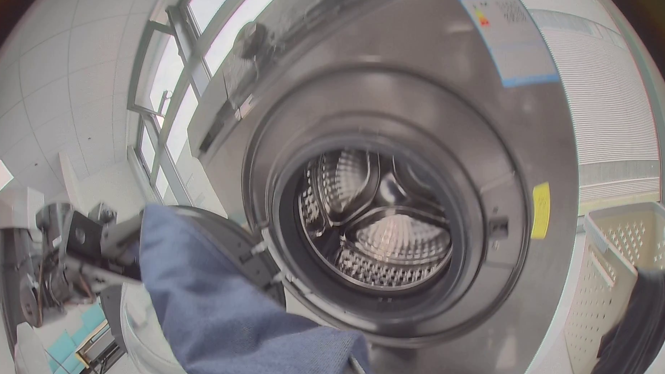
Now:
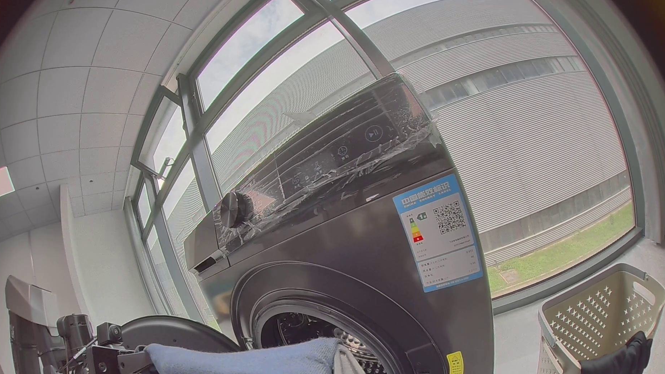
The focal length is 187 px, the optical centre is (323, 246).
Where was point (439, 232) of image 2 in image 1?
[506, 21]
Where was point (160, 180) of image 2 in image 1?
[160, 118]
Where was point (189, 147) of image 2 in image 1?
[188, 73]
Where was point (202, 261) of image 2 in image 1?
[207, 131]
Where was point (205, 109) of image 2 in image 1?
[201, 32]
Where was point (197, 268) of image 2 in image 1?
[202, 146]
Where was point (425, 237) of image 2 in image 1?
[492, 23]
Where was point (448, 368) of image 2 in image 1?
[532, 215]
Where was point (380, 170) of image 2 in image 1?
out of view
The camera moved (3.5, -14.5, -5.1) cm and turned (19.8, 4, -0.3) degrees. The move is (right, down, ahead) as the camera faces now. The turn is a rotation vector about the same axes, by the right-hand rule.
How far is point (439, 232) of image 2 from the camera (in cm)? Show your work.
Match in image 1: (506, 21)
Lens distortion: too large to triangulate
Depth by eye: about 16.5 cm
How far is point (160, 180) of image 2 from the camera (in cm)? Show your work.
Match in image 1: (160, 118)
Lens distortion: too large to triangulate
Depth by eye: about 188.7 cm
